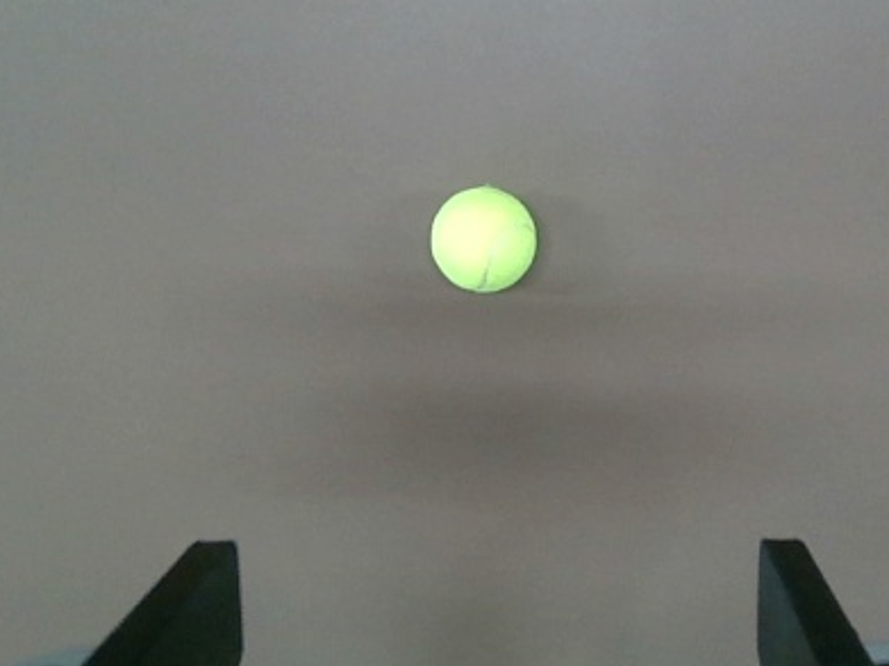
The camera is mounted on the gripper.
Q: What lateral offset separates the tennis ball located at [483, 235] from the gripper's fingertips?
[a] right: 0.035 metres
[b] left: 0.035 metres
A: b
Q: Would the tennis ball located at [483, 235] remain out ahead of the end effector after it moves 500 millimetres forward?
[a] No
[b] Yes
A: a
